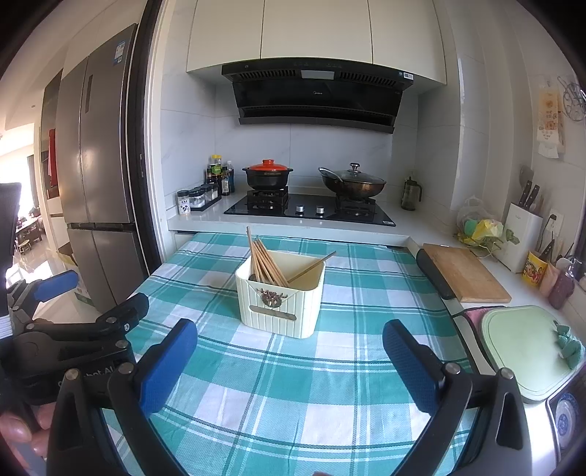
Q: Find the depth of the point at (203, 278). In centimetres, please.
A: 61.5
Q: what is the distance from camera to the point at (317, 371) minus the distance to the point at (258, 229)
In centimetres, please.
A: -50.6
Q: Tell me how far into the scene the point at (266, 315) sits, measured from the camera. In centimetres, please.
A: 43.1
